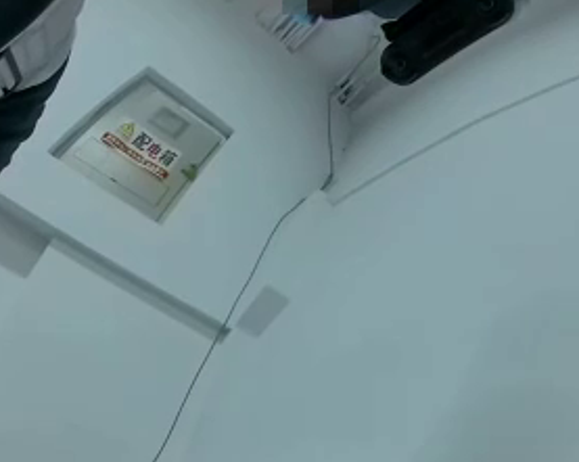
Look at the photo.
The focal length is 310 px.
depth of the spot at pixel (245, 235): 126.1 centimeters.
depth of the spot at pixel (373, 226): 95.3 centimeters.
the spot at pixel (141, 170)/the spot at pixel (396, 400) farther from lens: The spot at pixel (141, 170).
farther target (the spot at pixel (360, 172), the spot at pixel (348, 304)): The spot at pixel (360, 172).
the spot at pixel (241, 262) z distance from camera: 120.0 centimeters.
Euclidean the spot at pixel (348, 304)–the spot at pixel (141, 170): 89.9 centimeters.
